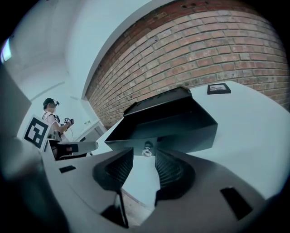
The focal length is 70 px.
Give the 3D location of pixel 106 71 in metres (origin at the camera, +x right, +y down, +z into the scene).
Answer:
(-0.491, -0.552, 0.708)

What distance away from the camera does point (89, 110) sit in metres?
1.513

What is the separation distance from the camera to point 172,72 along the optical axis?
0.441 meters

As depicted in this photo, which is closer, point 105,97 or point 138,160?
point 138,160

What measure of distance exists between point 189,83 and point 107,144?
0.586 meters

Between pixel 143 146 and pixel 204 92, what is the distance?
0.388 m

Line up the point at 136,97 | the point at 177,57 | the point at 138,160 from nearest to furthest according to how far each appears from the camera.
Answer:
the point at 138,160 < the point at 177,57 < the point at 136,97

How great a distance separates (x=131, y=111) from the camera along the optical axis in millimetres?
259

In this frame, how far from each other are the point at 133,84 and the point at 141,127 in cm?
54.1

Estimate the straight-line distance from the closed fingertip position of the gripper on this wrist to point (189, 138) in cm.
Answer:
8.8

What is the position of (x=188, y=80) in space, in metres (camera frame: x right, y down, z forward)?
(0.307, -0.248, 0.420)

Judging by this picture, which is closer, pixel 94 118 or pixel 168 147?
pixel 168 147

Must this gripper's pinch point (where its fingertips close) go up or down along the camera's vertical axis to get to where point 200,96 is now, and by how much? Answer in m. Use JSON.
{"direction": "up", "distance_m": 0.140}

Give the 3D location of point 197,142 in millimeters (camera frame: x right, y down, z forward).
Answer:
(88, 47, 94)

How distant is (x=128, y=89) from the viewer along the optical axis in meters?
0.706

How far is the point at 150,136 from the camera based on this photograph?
0.167 metres

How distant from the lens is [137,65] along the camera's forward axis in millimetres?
528

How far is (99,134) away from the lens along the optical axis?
5.295ft

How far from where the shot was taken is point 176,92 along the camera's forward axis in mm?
227

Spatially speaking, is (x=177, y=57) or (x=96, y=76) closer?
(x=177, y=57)

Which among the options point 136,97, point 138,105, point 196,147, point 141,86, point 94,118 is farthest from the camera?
point 94,118

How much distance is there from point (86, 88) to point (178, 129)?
5.436ft

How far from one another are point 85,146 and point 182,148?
21.6cm

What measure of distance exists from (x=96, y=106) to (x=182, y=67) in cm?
165.4

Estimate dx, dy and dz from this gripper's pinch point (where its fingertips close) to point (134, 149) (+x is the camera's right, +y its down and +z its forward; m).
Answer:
(-0.017, 0.025, 0.035)

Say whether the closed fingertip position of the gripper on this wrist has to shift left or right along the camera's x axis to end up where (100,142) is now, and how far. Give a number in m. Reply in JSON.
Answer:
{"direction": "left", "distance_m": 0.216}

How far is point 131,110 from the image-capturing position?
273mm
